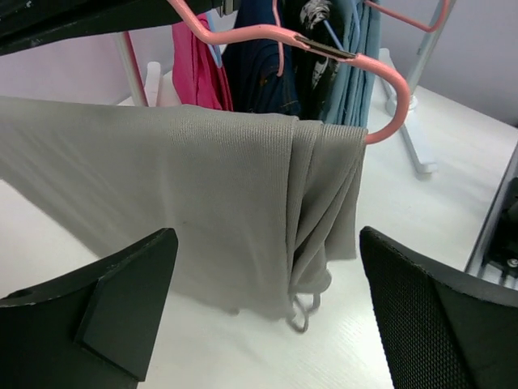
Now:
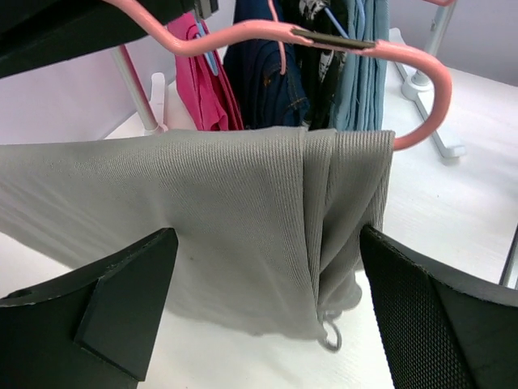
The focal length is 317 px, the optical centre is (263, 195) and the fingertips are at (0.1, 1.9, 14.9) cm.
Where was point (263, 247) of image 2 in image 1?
[249, 218]
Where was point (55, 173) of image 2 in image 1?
[76, 129]
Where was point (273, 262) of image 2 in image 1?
[255, 233]
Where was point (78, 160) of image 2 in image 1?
[98, 121]
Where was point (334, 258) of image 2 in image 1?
[308, 237]
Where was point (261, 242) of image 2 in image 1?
[247, 213]
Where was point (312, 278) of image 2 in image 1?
[288, 254]
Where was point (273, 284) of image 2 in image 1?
[254, 255]
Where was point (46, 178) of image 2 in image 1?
[67, 133]
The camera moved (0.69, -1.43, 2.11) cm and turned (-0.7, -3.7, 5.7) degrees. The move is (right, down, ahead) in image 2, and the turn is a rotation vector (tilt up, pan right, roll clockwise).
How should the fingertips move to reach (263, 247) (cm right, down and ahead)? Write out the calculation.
Same point in image 1: (249, 218)
Lens distortion: small
With the camera's turn undone = (249, 218) rotated by (0.7, 3.7, -5.7) degrees = (272, 214)
Parallax in y = 214 - 247 = -33 px
Pixels from centre = 214 - 195 = 19 px
Depth = (focal length * move down - pixels from centre * move ahead) / parallax = (317 * (-1.43) - 19 * 2.11) / (-33) = (-453.31 - 40.09) / (-33) = -493.4 / (-33) = 15.0 cm
Right of the camera = (x - centre x) * depth / focal length = (263 - 263) * 15.0 / 317 = 0.0 cm
Down from the camera = (y - centre y) * depth / focal length = (247 - 195) * 15.0 / 317 = 2.5 cm
From the fingertips = (right, down, depth) - fingertips = (0.0, 2.5, 15.0) - (0.1, 1.9, 14.9) = (-0.1, 0.6, 0.1) cm
If I closed now, would that point be between the fingertips? yes
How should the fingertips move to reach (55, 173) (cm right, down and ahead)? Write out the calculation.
Same point in image 1: (76, 129)
Lens distortion: small
With the camera's turn undone = (76, 129) rotated by (0.7, 3.7, -5.7) degrees = (97, 145)
Parallax in x = 97 - 55 = 42 px
Pixels from centre = 97 - 263 = -166 px
Depth = (focal length * move right - pixels from centre * move ahead) / parallax = (317 * 0.69 - (-166) * 2.11) / 42 = (218.73 - (-350.26)) / 42 = 568.99 / 42 = 13.5 cm
Right of the camera = (x - centre x) * depth / focal length = (55 - 263) * 13.5 / 317 = -8.9 cm
Down from the camera = (y - centre y) * depth / focal length = (173 - 195) * 13.5 / 317 = -0.9 cm
From the fingertips = (right, down, depth) - fingertips = (-8.9, -0.9, 13.5) - (0.1, 1.9, 14.9) = (-9.0, -2.8, -1.4) cm
If I closed now, would that point be between the fingertips? no
